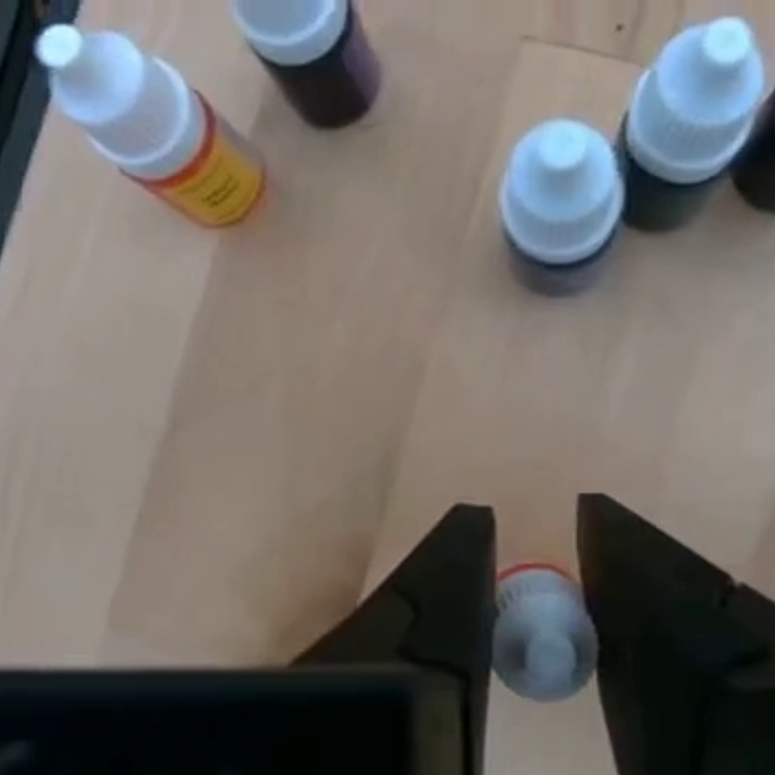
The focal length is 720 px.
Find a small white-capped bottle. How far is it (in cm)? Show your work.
Position in the image: (157, 131)
Endpoints: (107, 160), (185, 82)
Apparent size = √((185 - 107)² + (160 - 82)²) = 110 px
Real size ≈ 1.7 cm
Distance = focal length × real size / apparent size = 720 × 1.7 / 110 = 11.1 cm
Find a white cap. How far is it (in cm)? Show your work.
Position in the image: (699, 89)
Endpoints: (641, 79), (752, 116)
Apparent size = √((752 - 641)² + (116 - 79)²) = 117 px
Real size ≈ 1.6 cm
Distance = focal length × real size / apparent size = 720 × 1.6 / 117 = 9.8 cm
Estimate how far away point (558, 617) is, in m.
0.09
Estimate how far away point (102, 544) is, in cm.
13.8
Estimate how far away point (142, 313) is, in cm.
14.0
